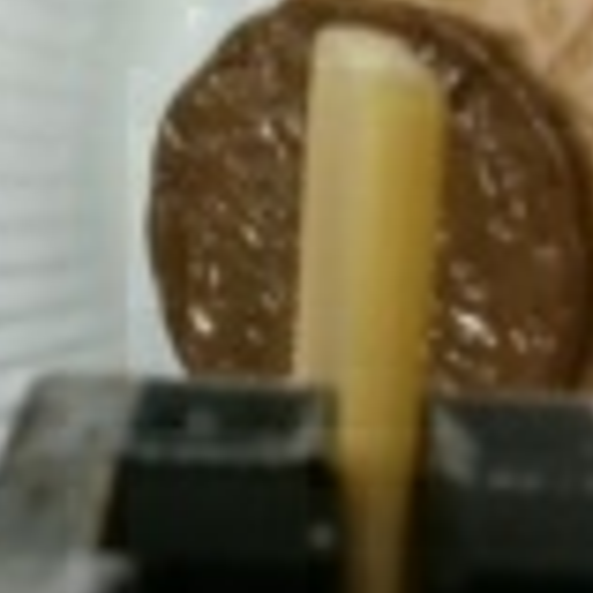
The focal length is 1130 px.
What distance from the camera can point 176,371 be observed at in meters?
0.207

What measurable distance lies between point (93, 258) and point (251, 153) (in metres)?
0.052

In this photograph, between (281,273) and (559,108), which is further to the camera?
(281,273)

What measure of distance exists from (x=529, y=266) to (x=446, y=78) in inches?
1.04

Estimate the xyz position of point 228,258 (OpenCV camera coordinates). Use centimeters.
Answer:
(-1.0, -0.6, 17.3)

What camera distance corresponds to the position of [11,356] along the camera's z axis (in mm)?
210

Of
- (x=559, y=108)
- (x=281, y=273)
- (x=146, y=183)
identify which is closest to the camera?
(x=559, y=108)

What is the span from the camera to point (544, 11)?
14.1 centimetres

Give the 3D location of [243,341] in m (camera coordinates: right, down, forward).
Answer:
(-0.008, 0.007, 0.174)

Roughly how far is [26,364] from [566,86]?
11.4cm

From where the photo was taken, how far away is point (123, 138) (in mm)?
200

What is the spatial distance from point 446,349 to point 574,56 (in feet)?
0.137

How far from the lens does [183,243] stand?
0.580 ft

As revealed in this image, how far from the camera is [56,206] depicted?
0.671 feet

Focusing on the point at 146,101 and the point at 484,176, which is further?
the point at 146,101

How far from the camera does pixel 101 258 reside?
0.677 feet

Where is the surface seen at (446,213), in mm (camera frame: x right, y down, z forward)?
(20, -11, 151)

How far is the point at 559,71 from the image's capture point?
0.464 ft

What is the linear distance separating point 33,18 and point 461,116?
84 millimetres

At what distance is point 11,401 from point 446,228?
98 millimetres

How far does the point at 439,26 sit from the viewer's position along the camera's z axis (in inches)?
5.76

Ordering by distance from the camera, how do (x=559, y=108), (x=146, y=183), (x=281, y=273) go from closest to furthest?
1. (x=559, y=108)
2. (x=281, y=273)
3. (x=146, y=183)

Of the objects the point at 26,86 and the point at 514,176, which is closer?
the point at 514,176
